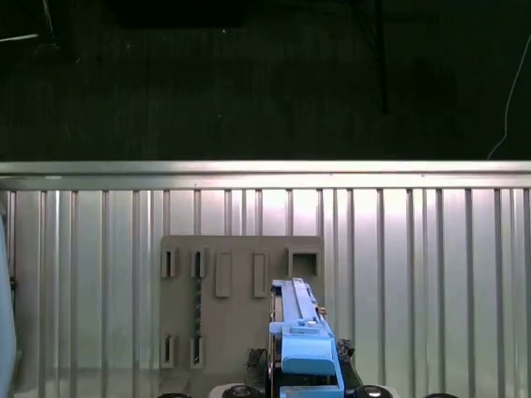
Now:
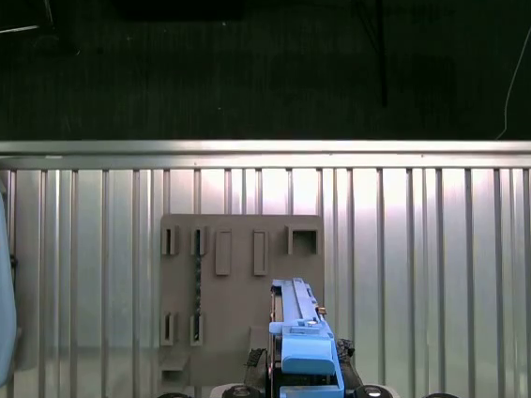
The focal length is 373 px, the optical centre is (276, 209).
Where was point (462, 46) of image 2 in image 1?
[463, 53]
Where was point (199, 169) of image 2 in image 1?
[199, 190]
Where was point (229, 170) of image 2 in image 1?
[229, 191]
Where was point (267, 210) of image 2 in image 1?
[268, 231]
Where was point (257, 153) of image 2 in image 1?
[257, 173]
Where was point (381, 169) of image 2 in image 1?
[381, 189]
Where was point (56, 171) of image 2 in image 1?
[56, 192]
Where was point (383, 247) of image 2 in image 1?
[383, 267]
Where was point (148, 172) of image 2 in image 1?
[148, 193]
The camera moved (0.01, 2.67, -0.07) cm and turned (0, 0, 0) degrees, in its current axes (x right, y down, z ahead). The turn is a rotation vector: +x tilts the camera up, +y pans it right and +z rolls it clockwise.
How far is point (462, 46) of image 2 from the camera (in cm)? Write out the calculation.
In image 1: (463, 53)
Lens distortion: small
Corrected for the turn = (463, 53) rotated by (0, 0, 0) degrees = (463, 53)
Parallax in y = 53 - 46 = 7 px, too small to triangulate
Depth ≈ 131.5 cm
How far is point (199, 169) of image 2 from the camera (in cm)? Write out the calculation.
In image 1: (199, 190)
Lens distortion: small
Corrected for the turn = (199, 190) rotated by (0, 0, 0) degrees = (199, 190)
Parallax in y = 190 - 169 = 21 px
Pixels from centre = 190 - 209 = -19 px
Depth = (focal length × move down - pixels from centre × move ahead) / parallax = (373 × 2.67 - (-19) × (-0.07)) / 21 = (995.91 - 1.33) / 21 = 994.58 / 21 = 47.4 cm
